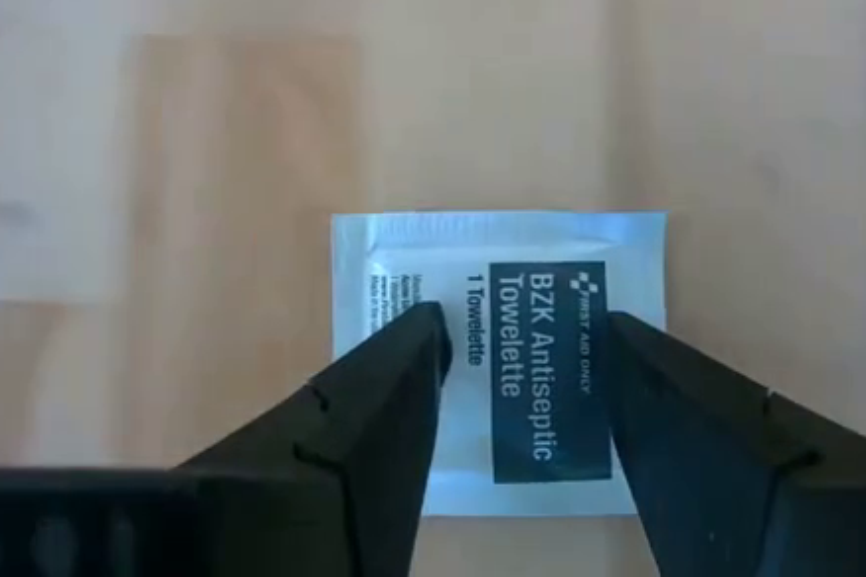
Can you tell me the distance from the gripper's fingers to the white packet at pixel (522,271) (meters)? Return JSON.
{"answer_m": 0.015}

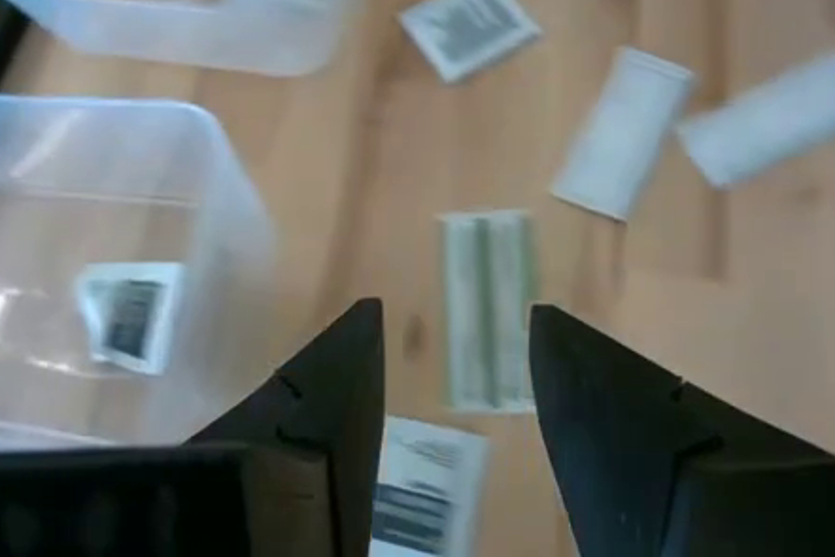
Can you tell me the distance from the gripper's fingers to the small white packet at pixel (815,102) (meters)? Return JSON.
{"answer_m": 0.256}

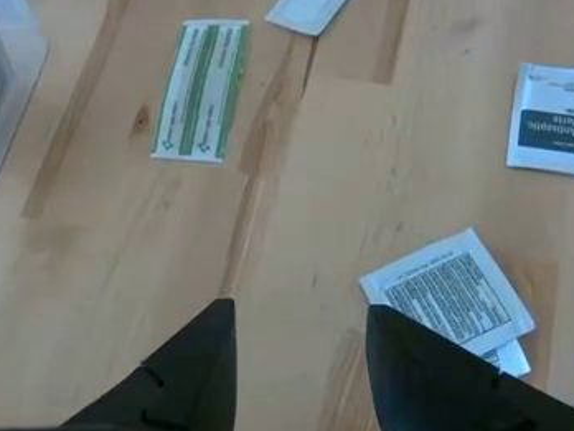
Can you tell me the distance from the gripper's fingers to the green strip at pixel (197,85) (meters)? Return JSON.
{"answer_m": 0.213}

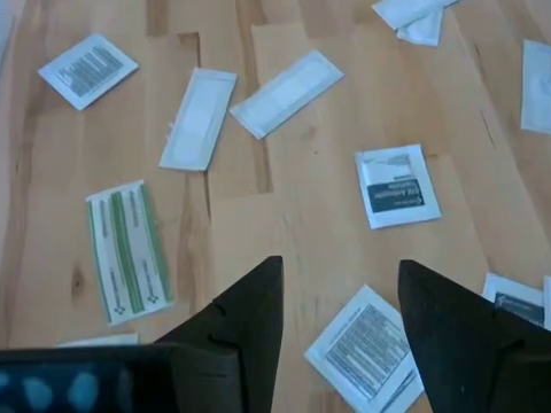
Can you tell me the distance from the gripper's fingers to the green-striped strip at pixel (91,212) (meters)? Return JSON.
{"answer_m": 0.207}

